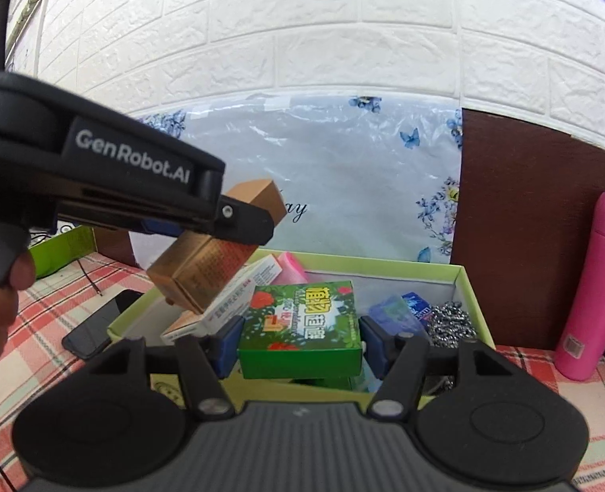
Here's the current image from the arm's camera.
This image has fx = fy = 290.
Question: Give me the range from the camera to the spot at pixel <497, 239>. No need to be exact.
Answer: 247 mm

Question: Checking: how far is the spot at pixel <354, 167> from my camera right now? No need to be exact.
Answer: 280 mm

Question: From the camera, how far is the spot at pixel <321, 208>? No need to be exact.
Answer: 307 mm

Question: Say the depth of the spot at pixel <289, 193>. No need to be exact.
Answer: 315 mm

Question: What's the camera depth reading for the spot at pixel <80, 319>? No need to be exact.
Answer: 318 mm

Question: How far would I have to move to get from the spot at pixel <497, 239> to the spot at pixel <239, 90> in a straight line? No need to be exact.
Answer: 332 mm

